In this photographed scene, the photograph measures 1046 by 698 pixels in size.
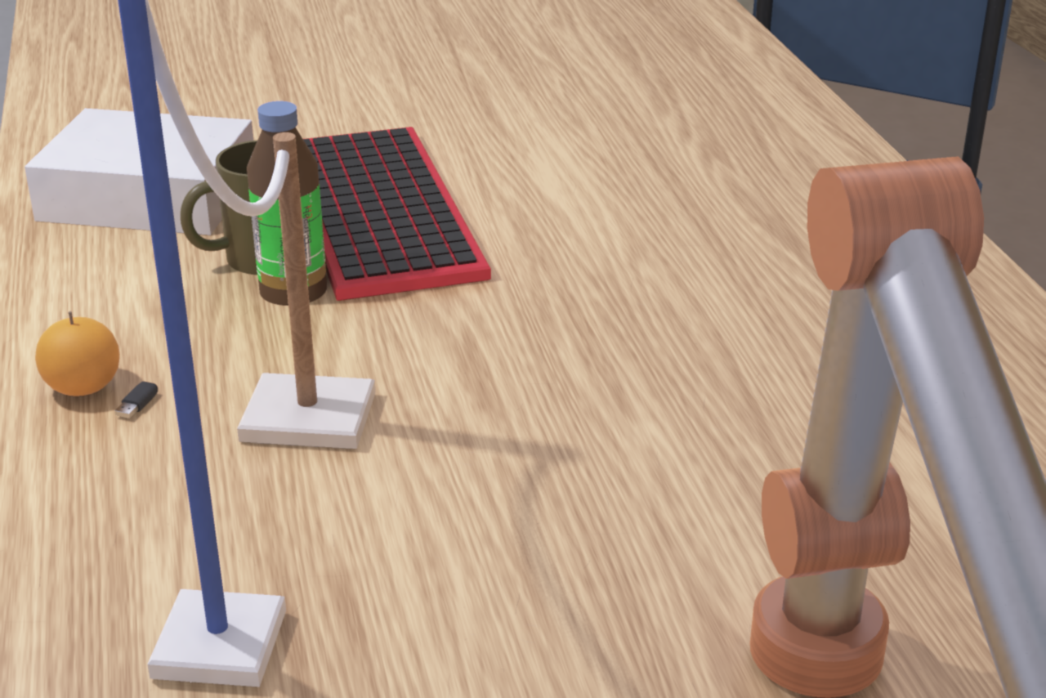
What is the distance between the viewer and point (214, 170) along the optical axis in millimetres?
837

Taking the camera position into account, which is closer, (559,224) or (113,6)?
(559,224)

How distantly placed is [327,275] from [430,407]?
221 millimetres

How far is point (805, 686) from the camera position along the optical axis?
2.859 feet

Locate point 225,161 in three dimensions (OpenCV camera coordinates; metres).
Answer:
(-0.249, -0.157, 1.296)

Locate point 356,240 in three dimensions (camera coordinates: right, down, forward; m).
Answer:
(-0.141, -0.092, 1.315)

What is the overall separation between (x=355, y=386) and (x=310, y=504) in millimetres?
124

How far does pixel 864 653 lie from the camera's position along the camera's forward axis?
2.831 ft

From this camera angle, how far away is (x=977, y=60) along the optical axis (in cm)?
248.7

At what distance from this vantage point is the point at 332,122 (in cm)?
157.1

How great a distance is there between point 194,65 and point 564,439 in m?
0.814

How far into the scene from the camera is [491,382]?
115.8 cm

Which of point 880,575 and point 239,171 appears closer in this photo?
point 880,575

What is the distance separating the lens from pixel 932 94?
254.9 centimetres

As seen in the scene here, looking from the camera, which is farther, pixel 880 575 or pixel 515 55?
pixel 515 55

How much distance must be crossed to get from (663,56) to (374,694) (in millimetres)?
1022

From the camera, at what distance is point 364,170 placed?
143.4 cm
